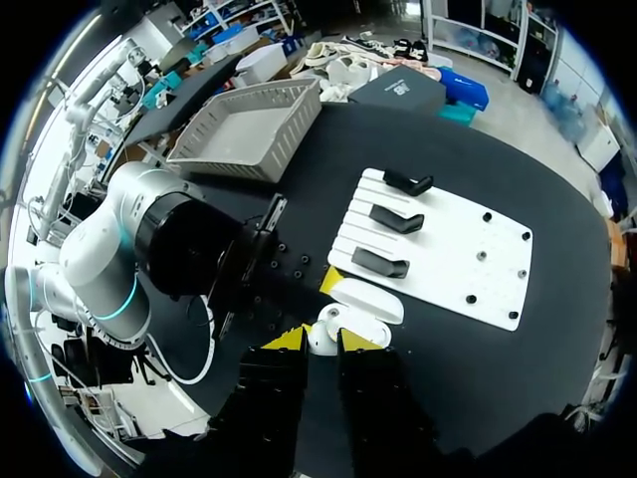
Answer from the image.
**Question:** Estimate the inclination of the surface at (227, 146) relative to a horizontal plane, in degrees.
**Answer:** 0

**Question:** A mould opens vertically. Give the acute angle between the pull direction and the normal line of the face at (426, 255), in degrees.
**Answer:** 2

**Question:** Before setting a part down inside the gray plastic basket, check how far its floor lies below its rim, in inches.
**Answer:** 3.1

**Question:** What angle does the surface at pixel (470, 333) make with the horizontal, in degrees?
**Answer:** 0

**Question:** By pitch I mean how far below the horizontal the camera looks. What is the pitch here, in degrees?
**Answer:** 65

